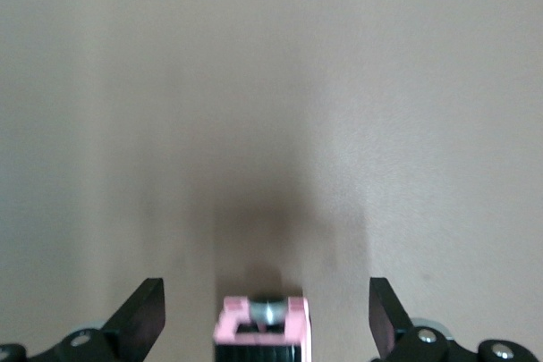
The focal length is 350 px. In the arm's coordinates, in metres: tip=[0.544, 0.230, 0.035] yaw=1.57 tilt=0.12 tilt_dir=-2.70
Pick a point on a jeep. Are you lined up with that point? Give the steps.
Jeep: at (261, 330)
Where the gripper would land: (275, 260)
Offset right in the image ≈ -0.005 m
Offset up in the image ≈ -0.025 m
Image right, in the arm's axes = (cos(yaw), sin(yaw)) = (cos(1.57), sin(1.57)) = (0.001, 1.000)
Image up, in the arm's axes = (-sin(yaw), cos(yaw)) = (-1.000, 0.001)
Move = offset right * image right + offset up * image up = -0.005 * (0.001, 1.000) + (-0.025) * (-1.000, 0.001) = (0.025, -0.005) m
Target = tip + move = (0.544, 0.230) + (0.025, -0.005) = (0.569, 0.225) m
Length of the move = sqrt(0.025^2 + (-0.005)^2) = 0.025 m
Lined up (within 0.02 m)? 0.025 >= 0.02, so no
